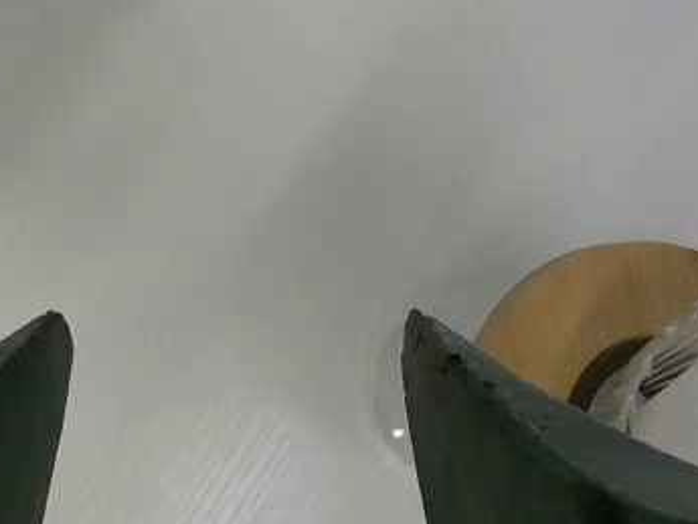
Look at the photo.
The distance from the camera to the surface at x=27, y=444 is 11.4 centimeters.
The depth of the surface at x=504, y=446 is 9.6 centimeters.
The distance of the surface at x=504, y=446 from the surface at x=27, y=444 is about 6.8 centimeters.
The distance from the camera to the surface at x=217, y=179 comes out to 36.1 centimeters.
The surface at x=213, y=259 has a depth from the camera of 35.9 centimeters.
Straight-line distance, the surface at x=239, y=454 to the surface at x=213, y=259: 8.8 centimeters.
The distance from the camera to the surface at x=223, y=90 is 36.3 centimeters.
